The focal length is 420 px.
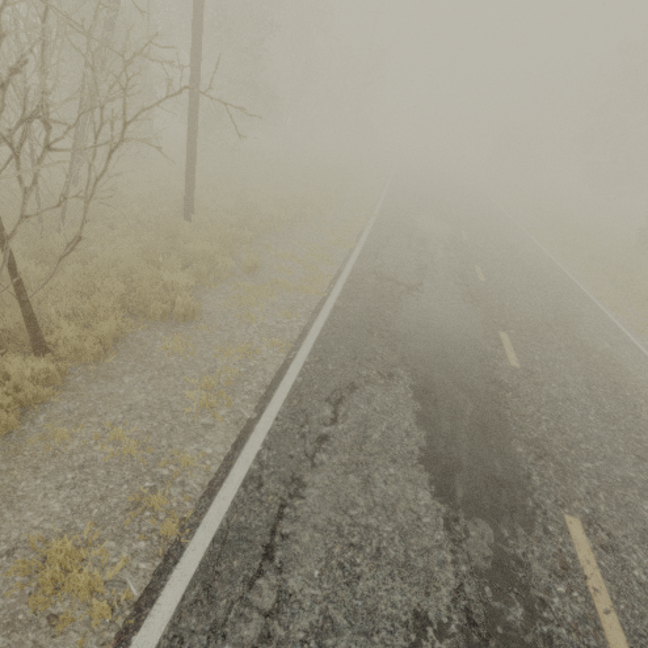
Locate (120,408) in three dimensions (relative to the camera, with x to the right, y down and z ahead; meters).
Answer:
(-2.56, 1.06, 4.98)

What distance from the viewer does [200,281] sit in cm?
886

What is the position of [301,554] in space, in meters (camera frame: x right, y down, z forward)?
(-0.21, 2.08, 3.64)

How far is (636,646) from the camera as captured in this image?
3625 millimetres

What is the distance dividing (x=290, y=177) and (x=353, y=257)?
34.5ft

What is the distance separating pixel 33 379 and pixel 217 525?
10.2 feet

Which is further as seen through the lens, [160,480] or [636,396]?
[636,396]

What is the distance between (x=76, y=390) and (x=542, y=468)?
19.8ft

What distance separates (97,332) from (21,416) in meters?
1.55

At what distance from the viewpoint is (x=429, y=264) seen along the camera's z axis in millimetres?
12817

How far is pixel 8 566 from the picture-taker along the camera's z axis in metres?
3.09

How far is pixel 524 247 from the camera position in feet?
59.9

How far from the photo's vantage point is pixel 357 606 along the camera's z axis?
3.33m

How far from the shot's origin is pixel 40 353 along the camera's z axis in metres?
5.39

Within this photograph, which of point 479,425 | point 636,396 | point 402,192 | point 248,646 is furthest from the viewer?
point 402,192

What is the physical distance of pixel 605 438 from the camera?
649cm

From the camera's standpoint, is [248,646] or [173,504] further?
[173,504]

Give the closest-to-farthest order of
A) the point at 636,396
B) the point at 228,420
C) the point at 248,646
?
the point at 248,646
the point at 228,420
the point at 636,396

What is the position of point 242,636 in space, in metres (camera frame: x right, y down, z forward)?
(-0.62, 2.35, 2.94)

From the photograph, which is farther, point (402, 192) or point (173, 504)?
point (402, 192)

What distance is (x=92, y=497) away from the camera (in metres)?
3.82

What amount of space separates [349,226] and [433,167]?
3224 cm
